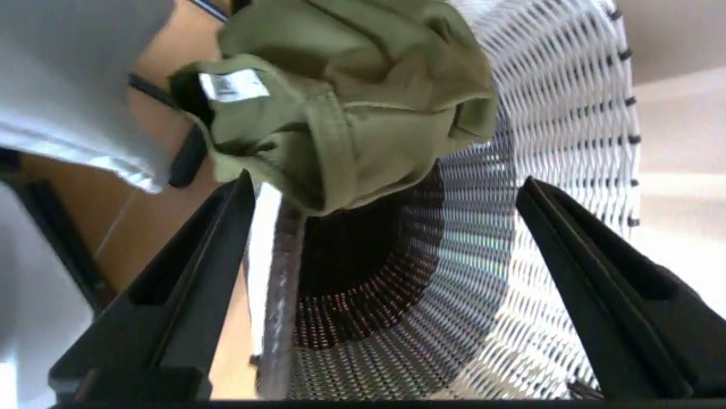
### Let me check the distance from the spot at [537, 392] to the spot at [491, 174].
Options: 0.267m | 0.646m | 1.005m | 0.415m
0.267m

### Check whether the distance from the camera to the spot at [331, 331] is below 1m.
Options: Yes | No
Yes

### Quick one: depth of the spot at [359, 227]?
Options: 0.660m | 1.046m
0.660m

### In the actual world, the spot at [359, 227] is how far from the spot at [422, 278]?
Options: 0.239m | 0.085m | 0.051m | 0.142m
0.142m

### Give the depth of the spot at [422, 278] relative to the camera.
Options: 1.146m | 0.330m | 2.137m | 0.615m
0.615m

